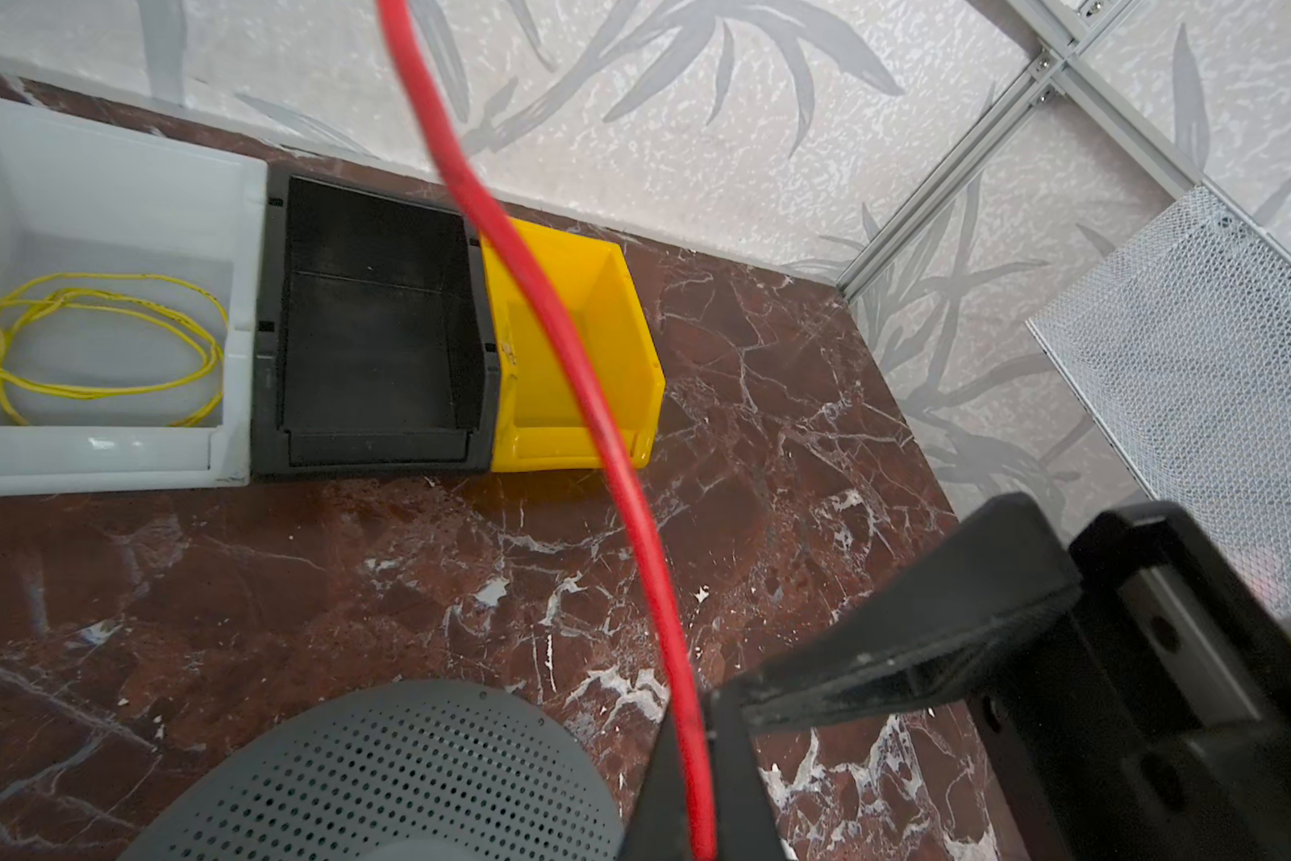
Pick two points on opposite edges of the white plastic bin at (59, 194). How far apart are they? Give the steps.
Physical size ≈ 18.7 cm
Edge pixels: (99, 123), (99, 490)
Size in pixels = 490 − 123 = 367 px
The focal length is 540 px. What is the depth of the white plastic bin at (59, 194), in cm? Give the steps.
Depth = focal length × physical size ÷ size in pixels = 540 × 18.7 ÷ 367 = 27.5 cm
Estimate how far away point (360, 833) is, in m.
0.21
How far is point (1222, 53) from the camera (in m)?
0.55
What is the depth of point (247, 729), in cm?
25.6
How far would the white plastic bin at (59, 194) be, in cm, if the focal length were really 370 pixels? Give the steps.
Depth = focal length × physical size ÷ size in pixels = 370 × 18.7 ÷ 367 = 18.9 cm
